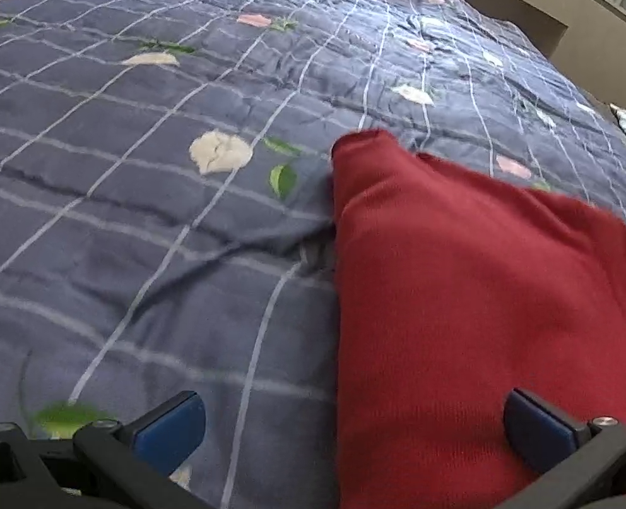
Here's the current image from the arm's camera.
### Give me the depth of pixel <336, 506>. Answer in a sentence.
Pixel <336, 506> sits about 15.9 cm away.

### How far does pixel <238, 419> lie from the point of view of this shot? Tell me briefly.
Somewhere near 17.9 cm.

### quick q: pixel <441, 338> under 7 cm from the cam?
No

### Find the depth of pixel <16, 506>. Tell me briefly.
Close to 5.7 cm.

